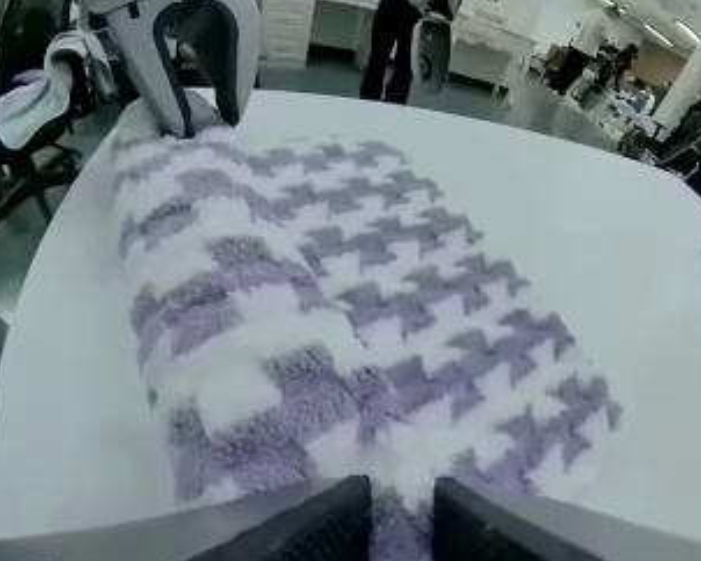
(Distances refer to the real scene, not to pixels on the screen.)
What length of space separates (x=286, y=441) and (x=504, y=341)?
16.8 cm

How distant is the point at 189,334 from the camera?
135 millimetres

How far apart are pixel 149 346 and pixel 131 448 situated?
0.059 metres

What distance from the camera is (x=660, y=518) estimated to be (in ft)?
0.465

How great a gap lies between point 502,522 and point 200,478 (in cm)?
9.9

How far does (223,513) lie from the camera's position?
0.077 metres

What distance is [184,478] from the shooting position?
111 mm

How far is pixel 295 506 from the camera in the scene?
0.276 feet

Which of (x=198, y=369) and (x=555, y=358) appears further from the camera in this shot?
(x=555, y=358)

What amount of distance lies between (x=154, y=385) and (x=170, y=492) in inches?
2.15

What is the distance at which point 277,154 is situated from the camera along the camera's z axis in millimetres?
345

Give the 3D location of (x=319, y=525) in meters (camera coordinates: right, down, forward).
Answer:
(-0.010, 0.064, 0.080)

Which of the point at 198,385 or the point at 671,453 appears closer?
the point at 198,385

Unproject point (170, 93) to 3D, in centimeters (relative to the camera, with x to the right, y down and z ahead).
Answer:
(-11.2, -11.5, 19.9)

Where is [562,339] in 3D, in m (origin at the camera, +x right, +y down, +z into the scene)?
(0.160, 0.043, 0.232)

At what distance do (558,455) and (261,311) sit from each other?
0.604 feet

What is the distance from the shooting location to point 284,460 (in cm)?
11.1

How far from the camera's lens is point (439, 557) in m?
0.087

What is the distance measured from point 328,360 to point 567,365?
0.610 feet

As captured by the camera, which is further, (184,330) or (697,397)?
(697,397)

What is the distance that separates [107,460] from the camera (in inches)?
5.59
